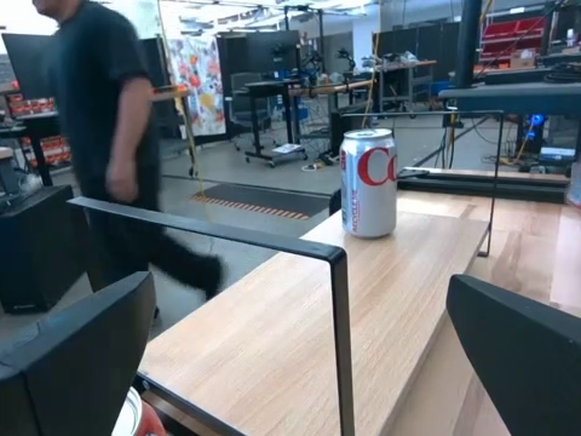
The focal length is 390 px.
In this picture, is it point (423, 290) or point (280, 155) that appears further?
point (280, 155)

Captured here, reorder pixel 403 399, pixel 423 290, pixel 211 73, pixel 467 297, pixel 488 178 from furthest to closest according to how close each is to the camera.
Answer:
pixel 211 73
pixel 488 178
pixel 423 290
pixel 403 399
pixel 467 297

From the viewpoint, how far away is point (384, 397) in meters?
0.250

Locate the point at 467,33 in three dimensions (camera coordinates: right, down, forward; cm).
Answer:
(43.1, -45.0, 98.0)

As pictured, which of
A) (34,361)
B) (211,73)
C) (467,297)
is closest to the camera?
(34,361)

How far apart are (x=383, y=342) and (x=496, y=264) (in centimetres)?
24.7

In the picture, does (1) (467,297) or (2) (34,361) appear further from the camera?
(1) (467,297)

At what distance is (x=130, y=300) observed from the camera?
0.288 feet

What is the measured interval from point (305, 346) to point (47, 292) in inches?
90.83

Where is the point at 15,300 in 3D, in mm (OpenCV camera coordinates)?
(-1543, 465, 2084)

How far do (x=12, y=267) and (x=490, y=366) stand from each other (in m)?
2.479

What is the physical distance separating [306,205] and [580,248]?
2.506 metres

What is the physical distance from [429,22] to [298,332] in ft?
14.560

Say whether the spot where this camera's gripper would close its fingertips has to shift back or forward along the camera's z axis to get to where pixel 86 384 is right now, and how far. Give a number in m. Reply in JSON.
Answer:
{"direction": "back", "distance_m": 0.039}

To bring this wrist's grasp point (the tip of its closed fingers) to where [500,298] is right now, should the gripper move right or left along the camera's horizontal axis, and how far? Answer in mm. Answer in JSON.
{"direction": "right", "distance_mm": 44}

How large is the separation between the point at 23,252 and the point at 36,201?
13.04 inches

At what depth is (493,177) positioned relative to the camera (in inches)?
28.54

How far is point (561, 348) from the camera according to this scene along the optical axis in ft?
0.244

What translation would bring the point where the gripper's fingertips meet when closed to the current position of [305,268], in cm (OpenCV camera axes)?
(1.2, 3.3, 30.3)

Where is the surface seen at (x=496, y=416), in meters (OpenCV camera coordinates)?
(0.142, 0.137, 0.276)

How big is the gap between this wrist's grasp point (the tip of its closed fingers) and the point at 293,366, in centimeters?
18.7

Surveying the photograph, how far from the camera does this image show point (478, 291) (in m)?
0.097

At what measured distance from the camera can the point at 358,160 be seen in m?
0.450

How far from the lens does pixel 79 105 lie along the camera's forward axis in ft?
3.462

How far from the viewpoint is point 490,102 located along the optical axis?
870 millimetres

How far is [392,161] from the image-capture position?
466 mm
